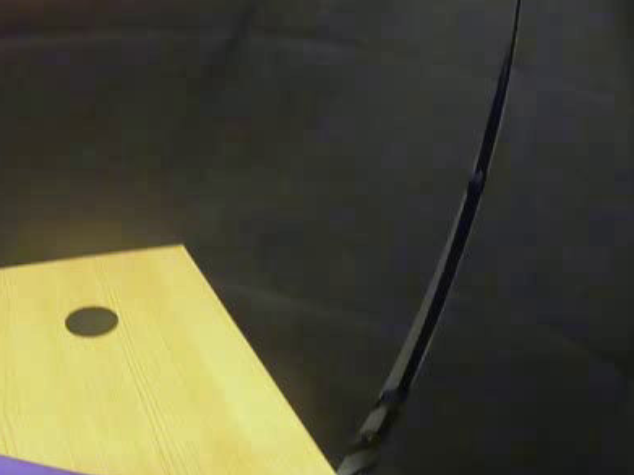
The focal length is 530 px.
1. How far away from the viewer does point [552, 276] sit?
26.8 inches
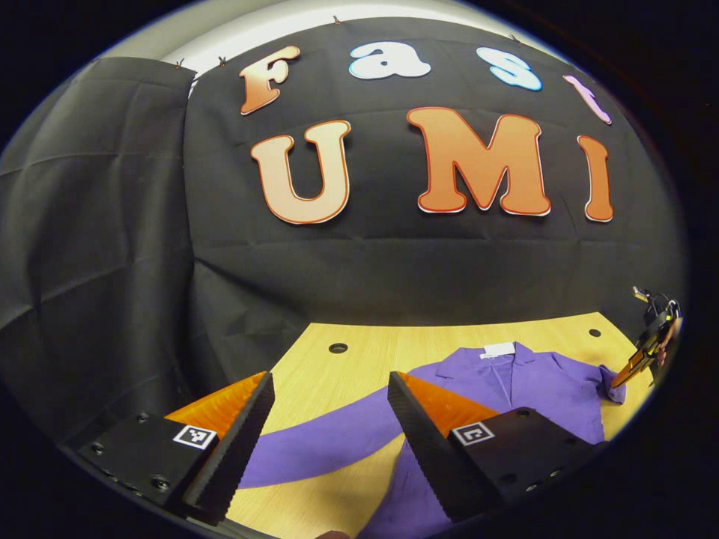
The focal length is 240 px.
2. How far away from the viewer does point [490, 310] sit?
28.6 inches
